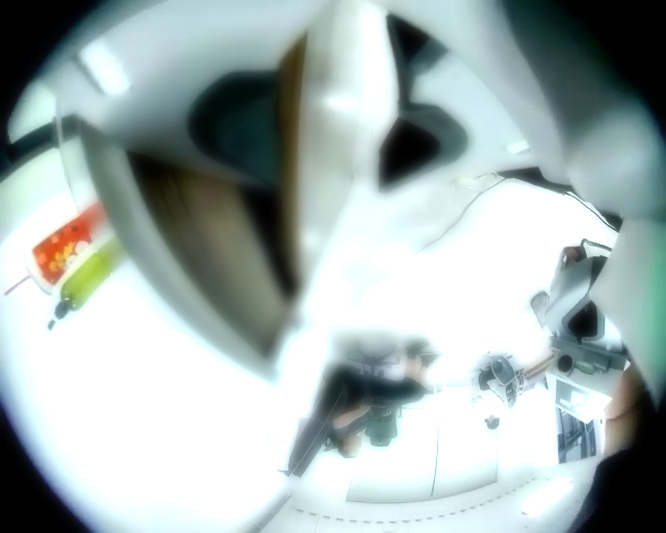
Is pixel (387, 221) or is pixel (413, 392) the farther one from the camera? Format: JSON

{"result": "pixel (413, 392)"}

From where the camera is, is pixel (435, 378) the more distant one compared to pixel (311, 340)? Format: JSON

{"result": true}

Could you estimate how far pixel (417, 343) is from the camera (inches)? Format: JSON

{"result_in": 51.4}

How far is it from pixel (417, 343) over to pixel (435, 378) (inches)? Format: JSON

{"result_in": 55.9}

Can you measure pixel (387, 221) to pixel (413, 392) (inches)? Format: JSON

{"result_in": 55.8}

